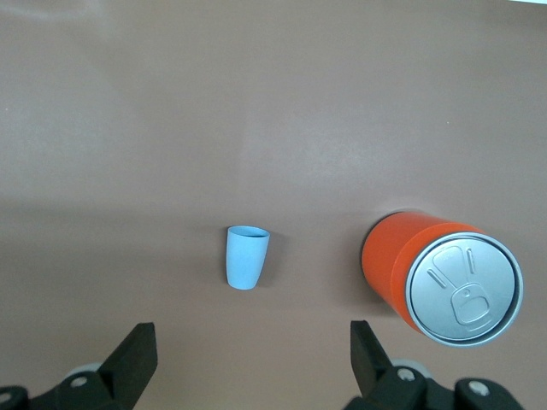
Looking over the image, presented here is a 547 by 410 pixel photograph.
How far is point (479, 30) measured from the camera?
0.623 meters

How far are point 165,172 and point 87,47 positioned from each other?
27.6cm

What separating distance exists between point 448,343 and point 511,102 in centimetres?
48.2

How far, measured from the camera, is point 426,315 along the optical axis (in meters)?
0.461

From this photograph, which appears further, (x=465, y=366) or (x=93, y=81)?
(x=465, y=366)

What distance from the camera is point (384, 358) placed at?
0.381 ft

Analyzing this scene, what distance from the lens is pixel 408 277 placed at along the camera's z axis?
0.461 m

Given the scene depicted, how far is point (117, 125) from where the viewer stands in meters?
0.636

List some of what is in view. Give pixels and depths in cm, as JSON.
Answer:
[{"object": "big orange can", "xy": [436, 273], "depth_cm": 45.8}]

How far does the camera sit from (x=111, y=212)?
651 millimetres

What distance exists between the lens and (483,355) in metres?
0.681

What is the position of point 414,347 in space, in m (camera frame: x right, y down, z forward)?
(0.288, 0.292, 0.679)

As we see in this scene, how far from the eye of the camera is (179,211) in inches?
25.72

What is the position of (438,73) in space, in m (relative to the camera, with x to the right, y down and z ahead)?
(0.312, -0.257, 0.630)

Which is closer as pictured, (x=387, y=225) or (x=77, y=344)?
(x=387, y=225)

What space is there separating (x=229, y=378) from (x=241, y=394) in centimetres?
4.2

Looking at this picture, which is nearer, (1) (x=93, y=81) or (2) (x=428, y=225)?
(2) (x=428, y=225)

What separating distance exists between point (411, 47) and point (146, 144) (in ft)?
1.779
